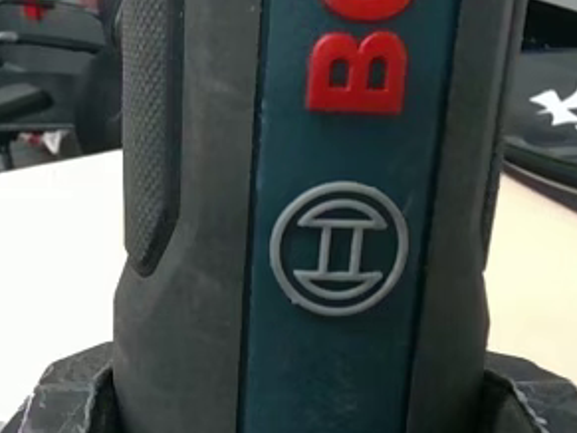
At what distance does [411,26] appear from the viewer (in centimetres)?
6.4

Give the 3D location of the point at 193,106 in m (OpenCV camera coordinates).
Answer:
(-0.008, -0.009, 0.065)

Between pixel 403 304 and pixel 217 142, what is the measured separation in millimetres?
21

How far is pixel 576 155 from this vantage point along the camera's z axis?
1.859 ft

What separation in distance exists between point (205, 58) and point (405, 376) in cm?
3.2

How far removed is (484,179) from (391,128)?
11 millimetres

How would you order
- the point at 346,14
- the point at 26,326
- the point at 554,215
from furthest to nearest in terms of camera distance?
the point at 554,215, the point at 26,326, the point at 346,14

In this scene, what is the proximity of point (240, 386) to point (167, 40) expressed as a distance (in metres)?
0.030

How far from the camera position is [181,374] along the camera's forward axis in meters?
0.069

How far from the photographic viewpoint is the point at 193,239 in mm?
66

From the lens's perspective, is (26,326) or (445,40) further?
(26,326)

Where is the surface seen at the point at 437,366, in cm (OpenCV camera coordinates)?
(1.4, 1.4, 7.1)

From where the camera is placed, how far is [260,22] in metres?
0.063

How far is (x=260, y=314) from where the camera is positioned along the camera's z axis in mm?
66

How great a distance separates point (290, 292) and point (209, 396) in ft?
0.040

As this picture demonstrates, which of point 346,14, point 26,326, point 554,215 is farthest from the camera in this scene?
point 554,215

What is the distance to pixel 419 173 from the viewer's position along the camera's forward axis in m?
0.066

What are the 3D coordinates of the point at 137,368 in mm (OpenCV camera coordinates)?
(-14, 14, 72)

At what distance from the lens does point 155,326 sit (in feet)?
0.228

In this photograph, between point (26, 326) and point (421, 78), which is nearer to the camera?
point (421, 78)

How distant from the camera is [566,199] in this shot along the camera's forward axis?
1.830ft
